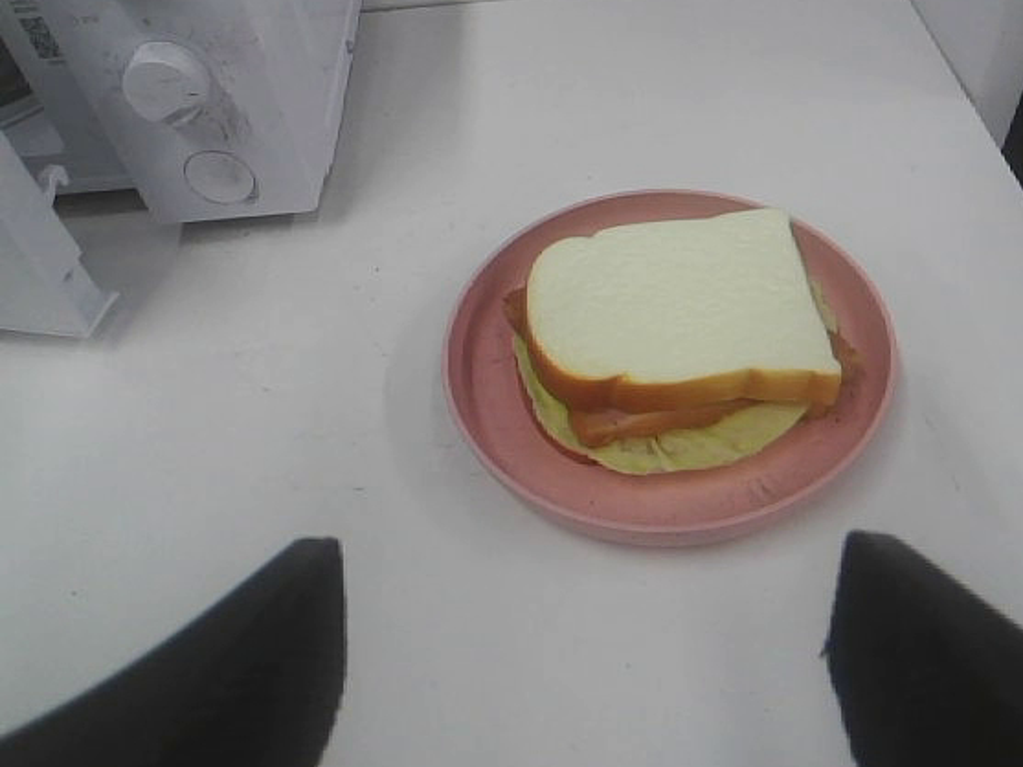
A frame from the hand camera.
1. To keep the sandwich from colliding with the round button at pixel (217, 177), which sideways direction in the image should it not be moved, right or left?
Left.
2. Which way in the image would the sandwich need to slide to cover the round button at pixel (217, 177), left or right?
Left.
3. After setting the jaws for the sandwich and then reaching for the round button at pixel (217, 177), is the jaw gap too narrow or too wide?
Too wide.
